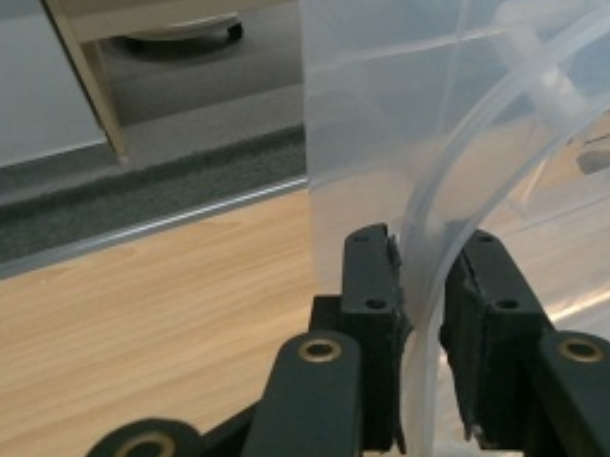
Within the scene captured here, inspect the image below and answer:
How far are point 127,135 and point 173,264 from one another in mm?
1210

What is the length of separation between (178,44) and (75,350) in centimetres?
166.1

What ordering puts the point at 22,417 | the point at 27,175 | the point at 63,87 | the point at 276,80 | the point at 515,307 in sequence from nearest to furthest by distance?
the point at 515,307
the point at 22,417
the point at 63,87
the point at 27,175
the point at 276,80

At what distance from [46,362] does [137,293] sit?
2.89 inches

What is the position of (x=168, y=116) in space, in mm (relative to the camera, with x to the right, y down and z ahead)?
(-392, -329, 1580)

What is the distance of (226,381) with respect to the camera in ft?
1.137

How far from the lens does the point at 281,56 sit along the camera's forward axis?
1.760 meters

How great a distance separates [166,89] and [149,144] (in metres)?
0.265

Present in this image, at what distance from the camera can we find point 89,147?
55.24 inches

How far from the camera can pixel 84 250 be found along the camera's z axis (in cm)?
124.1

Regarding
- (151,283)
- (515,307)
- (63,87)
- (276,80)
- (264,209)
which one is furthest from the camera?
(276,80)

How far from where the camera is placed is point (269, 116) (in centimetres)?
154.1

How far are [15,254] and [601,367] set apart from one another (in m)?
1.383

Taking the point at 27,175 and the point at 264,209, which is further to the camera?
the point at 27,175

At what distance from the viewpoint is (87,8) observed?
1.192m

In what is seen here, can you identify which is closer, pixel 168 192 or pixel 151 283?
pixel 151 283

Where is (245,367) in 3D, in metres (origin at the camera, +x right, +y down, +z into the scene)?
(-0.039, 0.093, 0.352)

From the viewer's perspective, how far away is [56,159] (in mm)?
1390

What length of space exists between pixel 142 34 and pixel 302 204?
149.3 centimetres

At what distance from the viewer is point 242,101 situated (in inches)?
62.94

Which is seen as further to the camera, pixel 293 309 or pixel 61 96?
pixel 61 96

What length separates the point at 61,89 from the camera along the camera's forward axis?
4.214 feet

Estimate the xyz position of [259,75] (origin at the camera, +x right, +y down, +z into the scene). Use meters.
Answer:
(-0.139, -0.488, 1.694)
